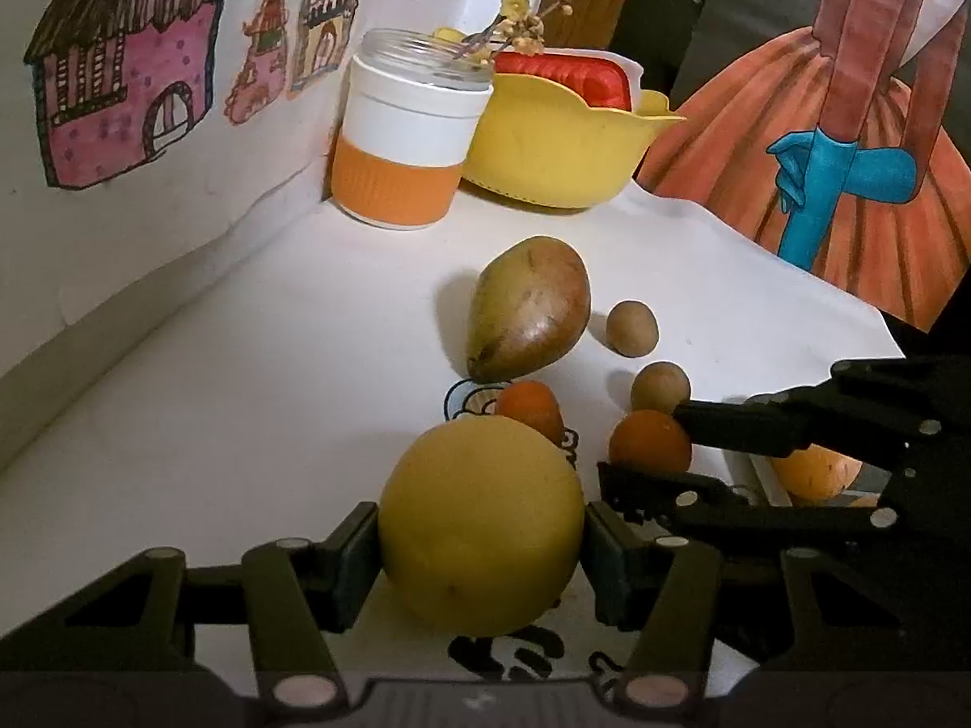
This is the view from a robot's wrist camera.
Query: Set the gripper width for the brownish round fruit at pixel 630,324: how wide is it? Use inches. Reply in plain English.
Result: The width of the brownish round fruit at pixel 630,324 is 1.1 inches.
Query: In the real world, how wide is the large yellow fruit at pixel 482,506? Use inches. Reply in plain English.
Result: The large yellow fruit at pixel 482,506 is roughly 1.9 inches across.
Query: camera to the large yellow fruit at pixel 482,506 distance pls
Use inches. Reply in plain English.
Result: The depth of the large yellow fruit at pixel 482,506 is 5.1 inches.
